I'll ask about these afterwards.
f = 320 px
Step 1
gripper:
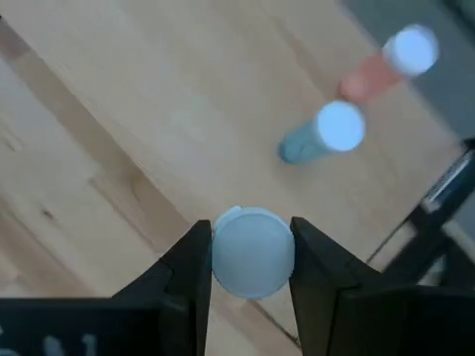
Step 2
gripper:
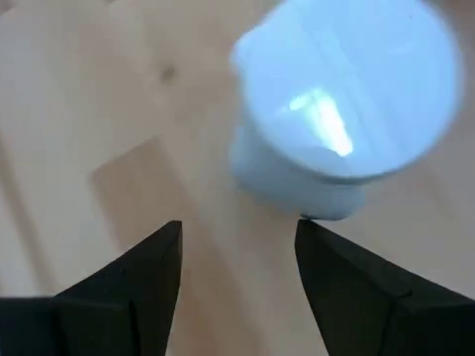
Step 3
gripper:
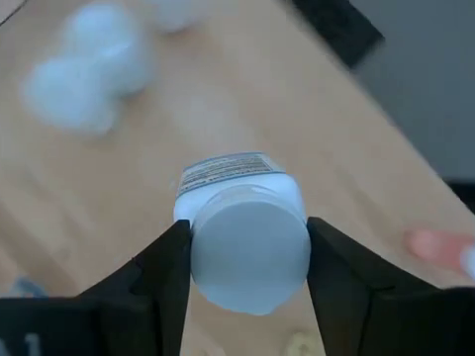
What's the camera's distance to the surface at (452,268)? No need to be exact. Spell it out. eight inches
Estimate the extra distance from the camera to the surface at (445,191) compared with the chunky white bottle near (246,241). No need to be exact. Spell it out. six inches
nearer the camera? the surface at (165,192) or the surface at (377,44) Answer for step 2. the surface at (377,44)
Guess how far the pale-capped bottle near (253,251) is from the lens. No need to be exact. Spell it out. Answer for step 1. four inches
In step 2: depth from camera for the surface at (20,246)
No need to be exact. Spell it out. six inches
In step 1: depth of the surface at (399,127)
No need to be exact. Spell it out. ten inches
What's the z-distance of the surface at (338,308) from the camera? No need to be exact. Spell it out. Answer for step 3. three inches
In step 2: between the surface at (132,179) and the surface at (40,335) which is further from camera the surface at (132,179)
